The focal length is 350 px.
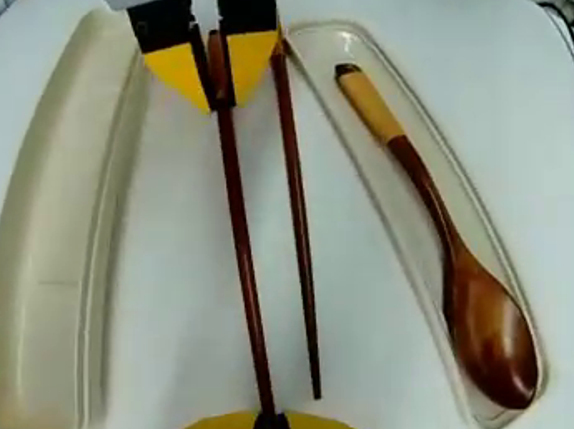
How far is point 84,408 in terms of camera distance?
10.2 centimetres

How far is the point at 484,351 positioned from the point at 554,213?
0.106 m

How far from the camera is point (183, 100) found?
16.7 cm

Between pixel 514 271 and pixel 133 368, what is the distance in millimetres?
174

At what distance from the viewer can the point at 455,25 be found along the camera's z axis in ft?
0.741

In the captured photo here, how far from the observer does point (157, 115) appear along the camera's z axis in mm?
163

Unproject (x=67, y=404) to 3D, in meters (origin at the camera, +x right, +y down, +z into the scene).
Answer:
(-0.086, 0.072, 0.102)

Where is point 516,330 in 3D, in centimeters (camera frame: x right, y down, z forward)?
(9.4, 4.4, 11.5)

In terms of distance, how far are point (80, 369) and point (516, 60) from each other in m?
0.344

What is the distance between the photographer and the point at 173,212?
14.1 centimetres

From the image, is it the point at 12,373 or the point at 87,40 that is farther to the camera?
the point at 87,40

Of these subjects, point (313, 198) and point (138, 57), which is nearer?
point (313, 198)

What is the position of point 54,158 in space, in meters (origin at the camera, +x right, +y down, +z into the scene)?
(-0.116, -0.031, 0.147)

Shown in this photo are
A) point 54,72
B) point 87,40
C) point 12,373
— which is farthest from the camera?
point 87,40

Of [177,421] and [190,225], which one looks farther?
[190,225]

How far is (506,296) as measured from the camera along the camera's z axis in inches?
4.84

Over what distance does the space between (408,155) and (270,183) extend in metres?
0.064

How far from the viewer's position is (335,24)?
0.205 m

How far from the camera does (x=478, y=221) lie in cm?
15.1

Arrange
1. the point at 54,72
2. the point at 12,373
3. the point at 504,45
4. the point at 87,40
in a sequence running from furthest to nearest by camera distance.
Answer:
the point at 504,45 → the point at 87,40 → the point at 54,72 → the point at 12,373

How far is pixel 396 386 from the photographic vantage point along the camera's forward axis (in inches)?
4.65

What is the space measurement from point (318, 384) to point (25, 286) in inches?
5.11

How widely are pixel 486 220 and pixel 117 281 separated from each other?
0.553 ft
